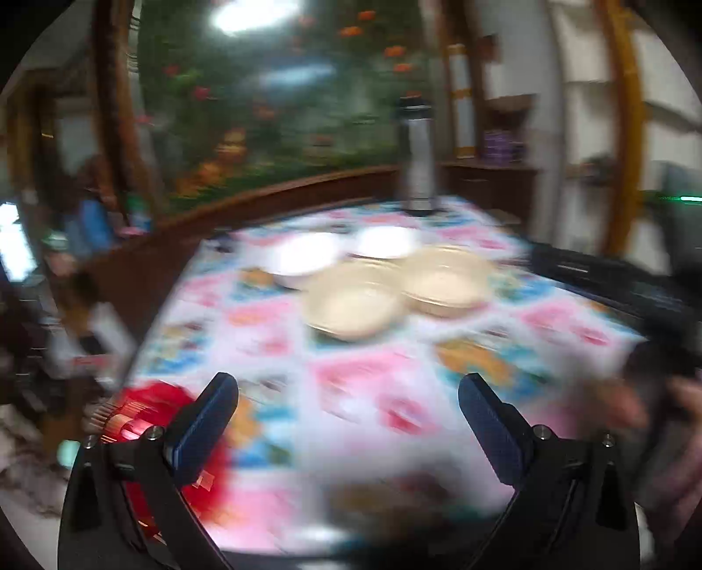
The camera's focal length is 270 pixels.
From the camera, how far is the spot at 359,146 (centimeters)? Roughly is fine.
Approximately 134 centimeters
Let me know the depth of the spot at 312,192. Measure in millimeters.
Approximately 1353 millimeters
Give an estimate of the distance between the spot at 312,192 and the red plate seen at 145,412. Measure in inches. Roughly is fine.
Approximately 52 inches
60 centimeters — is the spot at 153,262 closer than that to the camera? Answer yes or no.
No
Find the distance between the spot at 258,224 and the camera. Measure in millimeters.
Approximately 790 millimeters
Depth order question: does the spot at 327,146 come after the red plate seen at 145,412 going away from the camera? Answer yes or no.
Yes
